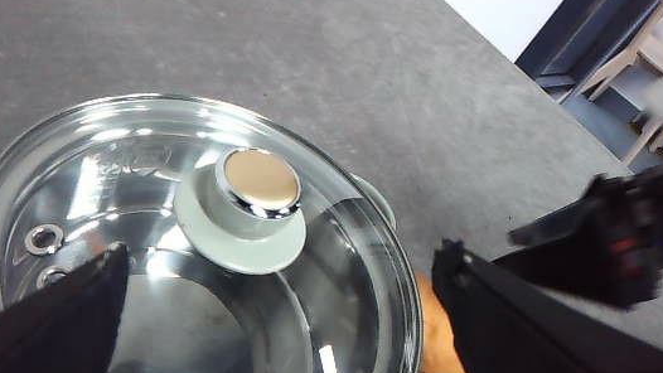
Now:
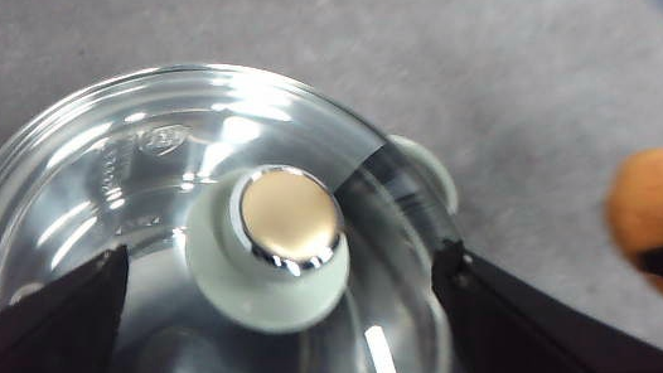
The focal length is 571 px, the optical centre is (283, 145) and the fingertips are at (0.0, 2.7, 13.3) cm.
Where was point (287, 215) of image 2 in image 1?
[261, 179]
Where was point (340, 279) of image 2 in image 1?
[299, 239]
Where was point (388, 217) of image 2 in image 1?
[331, 229]
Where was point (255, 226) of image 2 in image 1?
[236, 183]
